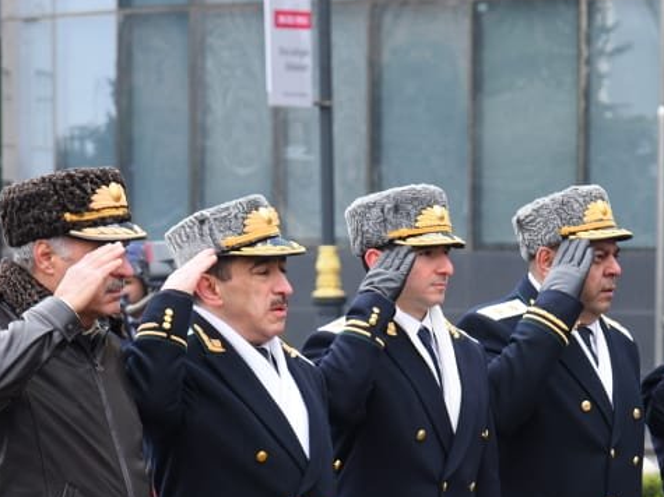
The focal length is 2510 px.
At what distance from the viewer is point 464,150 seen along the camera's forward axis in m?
31.3

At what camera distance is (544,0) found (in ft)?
101

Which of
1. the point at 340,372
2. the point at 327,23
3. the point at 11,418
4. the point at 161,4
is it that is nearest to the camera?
the point at 11,418

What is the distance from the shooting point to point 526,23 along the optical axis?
101 feet

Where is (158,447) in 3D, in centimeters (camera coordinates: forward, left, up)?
(649, 45, -51)

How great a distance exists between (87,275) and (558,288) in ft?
6.90

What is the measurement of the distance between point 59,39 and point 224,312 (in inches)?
1111

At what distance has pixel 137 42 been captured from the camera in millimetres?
33591

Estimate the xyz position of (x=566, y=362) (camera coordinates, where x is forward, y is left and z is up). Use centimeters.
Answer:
(761, -72, -35)

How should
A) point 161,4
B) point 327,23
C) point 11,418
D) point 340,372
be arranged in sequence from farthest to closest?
point 161,4, point 327,23, point 340,372, point 11,418

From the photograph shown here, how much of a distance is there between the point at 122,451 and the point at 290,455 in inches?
28.2

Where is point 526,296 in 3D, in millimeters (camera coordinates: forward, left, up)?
(7835, -608, -151)

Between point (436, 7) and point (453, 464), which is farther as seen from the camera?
point (436, 7)

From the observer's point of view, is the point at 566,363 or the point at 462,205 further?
the point at 462,205

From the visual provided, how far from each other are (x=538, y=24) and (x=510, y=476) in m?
23.5

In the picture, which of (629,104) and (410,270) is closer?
(410,270)

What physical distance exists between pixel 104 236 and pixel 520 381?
188cm

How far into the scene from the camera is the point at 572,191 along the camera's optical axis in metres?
7.70

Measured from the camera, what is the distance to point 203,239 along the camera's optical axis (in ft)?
21.7

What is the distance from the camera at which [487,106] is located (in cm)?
3116

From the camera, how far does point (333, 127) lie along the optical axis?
103ft

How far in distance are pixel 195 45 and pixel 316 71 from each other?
1886 millimetres

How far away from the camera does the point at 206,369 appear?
6456 millimetres
